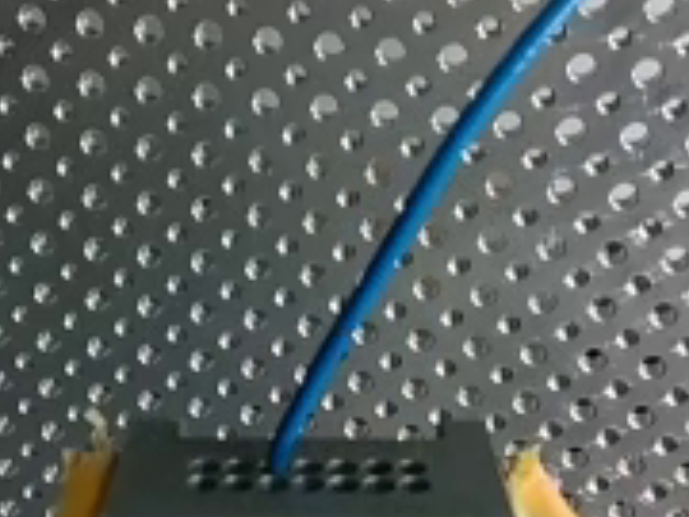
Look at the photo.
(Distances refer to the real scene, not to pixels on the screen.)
- Work out how far the spot at pixel 174,277 is from the spot at pixel 595,13.
- 6.7 in
- Depth reading at the spot at pixel 595,13?
- 14.3 in
- How far into the scene is the spot at pixel 212,116, counting from the camera?
- 15.4 in
- Find the distance between the spot at pixel 266,247 and the camera.
- 16.0 in
- How far from the spot at pixel 266,247 is the spot at pixel 212,116?
- 1.9 in
- How far off is the spot at pixel 174,277 from whoever took this picture?
- 16.4 in
- Estimate the camera's range to the spot at pixel 377,28.
- 14.6 in
